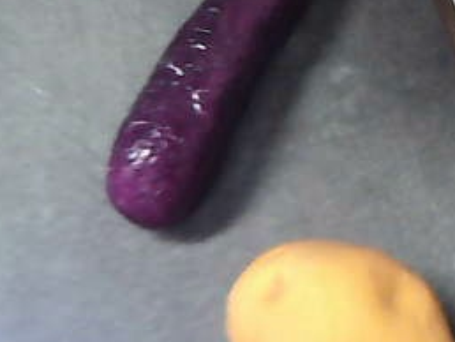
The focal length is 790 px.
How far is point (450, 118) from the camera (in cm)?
30.0
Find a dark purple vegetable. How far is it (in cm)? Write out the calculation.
Location: (171, 140)
Edge pixels: (188, 20), (265, 62)
Size in the image = √((265 - 188)² + (62 - 20)²) = 88 px
Real size ≈ 3.1 cm
Distance from the camera = focal length × real size / size in the image = 790 × 3.1 / 88 = 27.8 cm
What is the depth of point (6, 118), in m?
0.32
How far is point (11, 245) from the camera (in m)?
0.30
